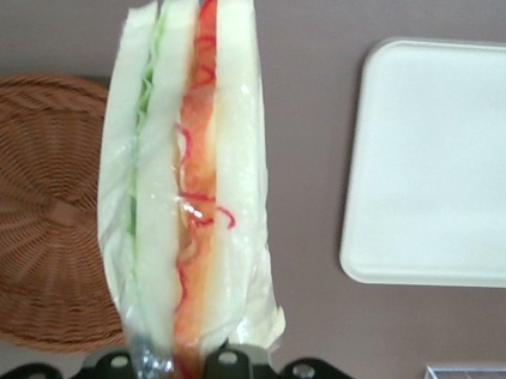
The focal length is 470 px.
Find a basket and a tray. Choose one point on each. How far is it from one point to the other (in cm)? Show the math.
Basket: at (2, 212), depth: about 48.7 cm
Tray: at (493, 164), depth: about 49.7 cm
Offset across the image: about 52.4 cm
Depth offset = 49.7 - 48.7 = 1.0 cm
Total distance = sqrt(offset across the image^2 + depth offset^2) = sqrt(52.4^2 + 1.0^2) = 52.4 cm
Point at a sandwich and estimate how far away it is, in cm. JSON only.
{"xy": [187, 176], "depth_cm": 13.2}
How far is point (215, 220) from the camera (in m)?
0.13
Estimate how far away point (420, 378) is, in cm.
58.4
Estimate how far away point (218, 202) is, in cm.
13.1
